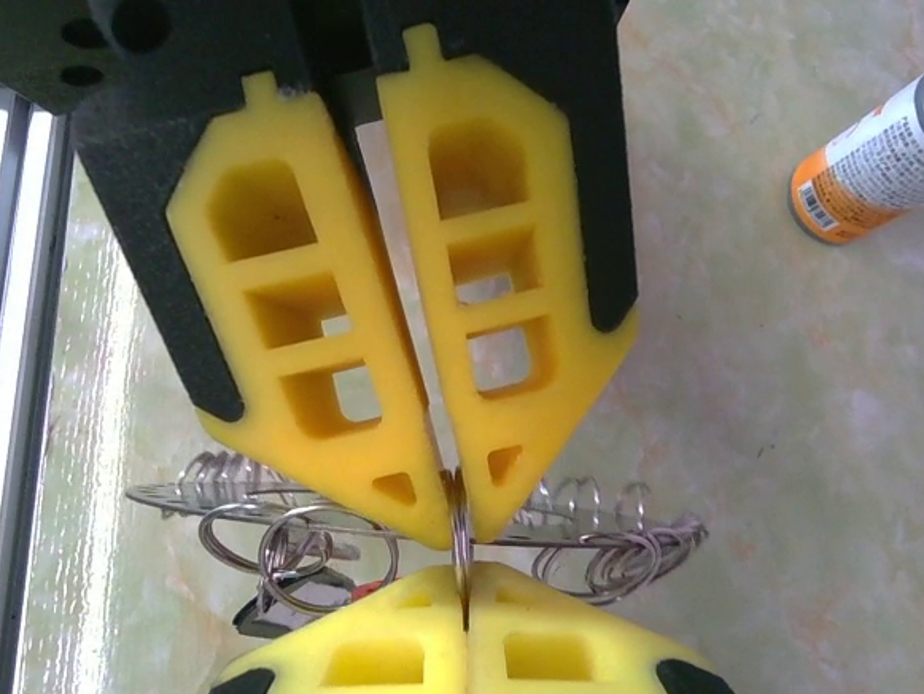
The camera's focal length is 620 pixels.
### How would the fingertips need to move, in inches along the camera axes x right, y down, z forward, to reach the orange-capped bottle? Give x, y, z.
7.9, -4.9, 7.5

### pos of the metal strip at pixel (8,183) relative to cam, x right, y down, z forward, in inches
-7.9, -3.0, 10.8

